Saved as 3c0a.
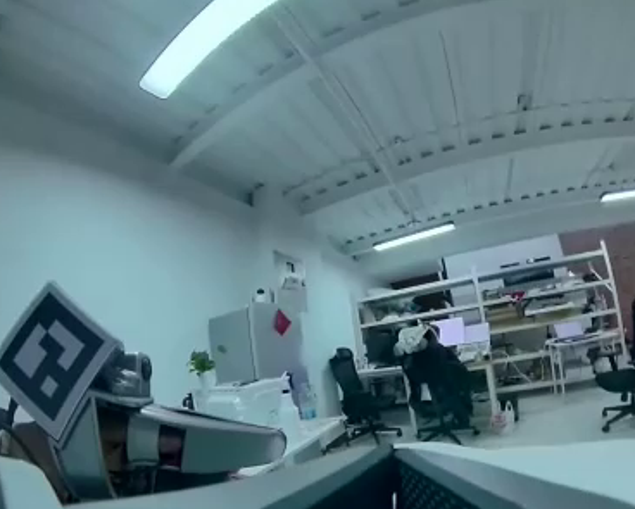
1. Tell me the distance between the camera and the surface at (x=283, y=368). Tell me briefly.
5.8 ft from the camera.
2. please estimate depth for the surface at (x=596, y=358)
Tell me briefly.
Somewhere near 6.1 ft.
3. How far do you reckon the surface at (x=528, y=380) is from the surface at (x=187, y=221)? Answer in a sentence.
It's about 13.9 ft.
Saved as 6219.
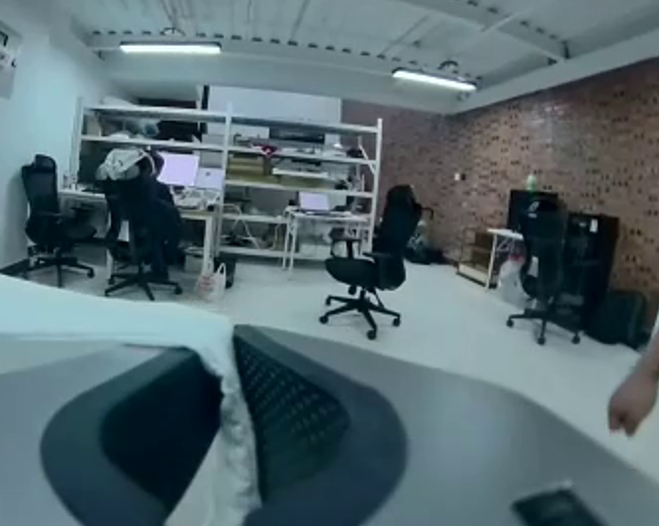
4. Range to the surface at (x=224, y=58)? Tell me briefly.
Somewhere near 10.2 ft.
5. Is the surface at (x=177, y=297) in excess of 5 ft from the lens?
yep
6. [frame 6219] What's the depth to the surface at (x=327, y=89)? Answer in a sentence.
That's 12.3 ft.
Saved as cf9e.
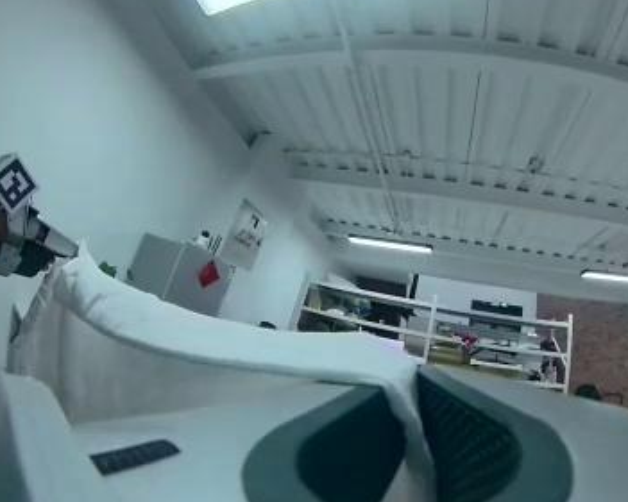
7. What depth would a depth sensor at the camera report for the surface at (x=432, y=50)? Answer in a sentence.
Its depth is about 3.6 ft.
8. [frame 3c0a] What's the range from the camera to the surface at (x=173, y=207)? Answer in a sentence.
It's roughly 6.9 ft from the lens.
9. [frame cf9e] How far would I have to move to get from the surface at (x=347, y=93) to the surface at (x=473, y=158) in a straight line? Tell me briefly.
~3.9 ft
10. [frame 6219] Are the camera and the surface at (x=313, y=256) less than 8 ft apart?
nope
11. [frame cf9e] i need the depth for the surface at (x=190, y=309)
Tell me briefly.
6.1 ft.
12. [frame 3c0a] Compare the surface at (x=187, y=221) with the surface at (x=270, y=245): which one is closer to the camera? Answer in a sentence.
The surface at (x=187, y=221) sits closer.
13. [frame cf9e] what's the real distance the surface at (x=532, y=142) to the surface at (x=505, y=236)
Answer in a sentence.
I'd say 5.9 ft.
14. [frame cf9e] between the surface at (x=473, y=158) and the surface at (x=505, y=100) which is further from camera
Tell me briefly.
The surface at (x=473, y=158).
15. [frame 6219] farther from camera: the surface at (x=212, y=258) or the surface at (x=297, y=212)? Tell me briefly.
the surface at (x=297, y=212)
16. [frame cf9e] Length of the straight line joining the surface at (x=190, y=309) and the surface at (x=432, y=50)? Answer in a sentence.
I get 7.0 ft.
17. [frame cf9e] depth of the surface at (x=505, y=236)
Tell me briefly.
Looks like 9.4 ft.
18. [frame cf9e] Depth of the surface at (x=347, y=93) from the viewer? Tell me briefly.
Approximately 6.1 ft.
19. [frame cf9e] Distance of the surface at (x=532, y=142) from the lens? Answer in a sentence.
It's roughly 4.7 ft from the lens.
